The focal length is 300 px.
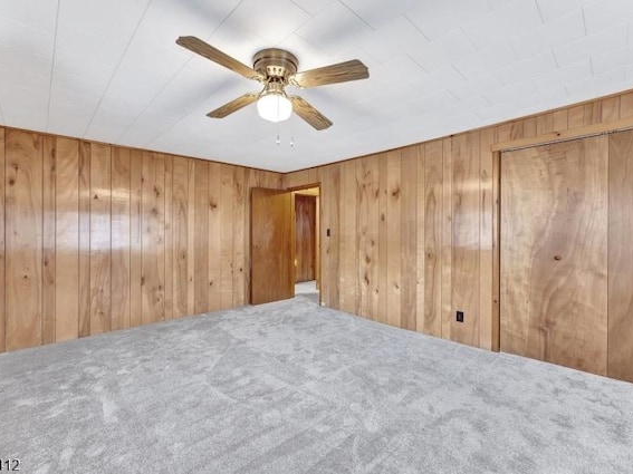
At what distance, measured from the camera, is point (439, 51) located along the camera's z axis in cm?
180

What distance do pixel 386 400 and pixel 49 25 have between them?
10.0 ft

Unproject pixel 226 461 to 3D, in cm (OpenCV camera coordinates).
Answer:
(-49, 121, 160)

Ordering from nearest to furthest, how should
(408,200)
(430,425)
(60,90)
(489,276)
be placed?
1. (430,425)
2. (60,90)
3. (489,276)
4. (408,200)

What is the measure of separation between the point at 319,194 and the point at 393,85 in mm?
2897

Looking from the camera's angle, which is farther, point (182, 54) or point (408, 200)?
point (408, 200)

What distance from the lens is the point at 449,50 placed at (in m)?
1.79

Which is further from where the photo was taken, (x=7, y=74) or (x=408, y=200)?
(x=408, y=200)

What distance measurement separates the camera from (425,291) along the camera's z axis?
3.65 metres

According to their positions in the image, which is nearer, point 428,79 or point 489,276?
point 428,79

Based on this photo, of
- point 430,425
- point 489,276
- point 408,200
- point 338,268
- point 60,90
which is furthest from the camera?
point 338,268

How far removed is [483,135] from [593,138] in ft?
2.91

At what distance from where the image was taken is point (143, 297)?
4.00 m

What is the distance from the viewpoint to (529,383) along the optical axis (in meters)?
2.41

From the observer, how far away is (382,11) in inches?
57.8

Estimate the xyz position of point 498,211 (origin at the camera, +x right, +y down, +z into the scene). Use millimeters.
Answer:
(1890, -265, 3083)

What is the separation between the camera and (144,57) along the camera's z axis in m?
1.84

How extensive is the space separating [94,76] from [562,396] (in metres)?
4.10

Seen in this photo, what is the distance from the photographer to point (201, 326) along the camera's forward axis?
3874 millimetres

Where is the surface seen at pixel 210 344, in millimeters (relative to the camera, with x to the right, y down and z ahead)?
(-1158, 1171, 3239)

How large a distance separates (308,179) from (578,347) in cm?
409

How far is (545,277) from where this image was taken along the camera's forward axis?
281cm

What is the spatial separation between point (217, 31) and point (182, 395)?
2.43 metres
